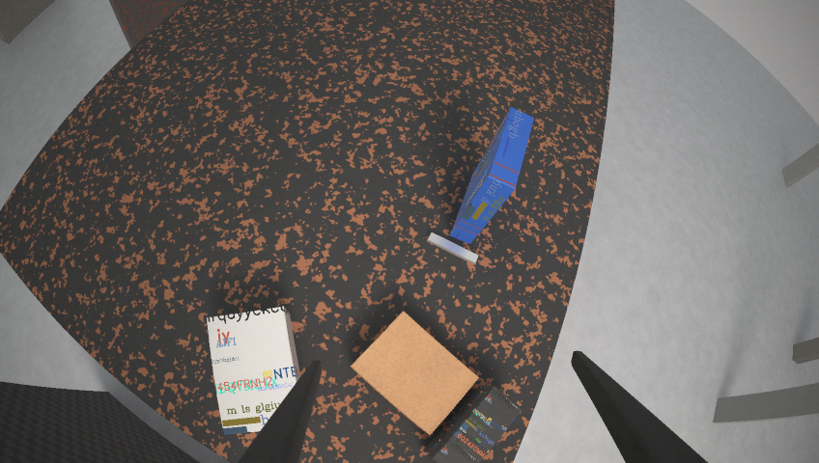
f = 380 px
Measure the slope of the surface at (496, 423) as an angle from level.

0°

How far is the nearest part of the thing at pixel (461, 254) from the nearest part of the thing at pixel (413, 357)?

4.1 inches

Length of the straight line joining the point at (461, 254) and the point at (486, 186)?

5.2 inches

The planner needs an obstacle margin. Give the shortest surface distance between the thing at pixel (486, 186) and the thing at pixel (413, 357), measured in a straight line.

5.0 inches

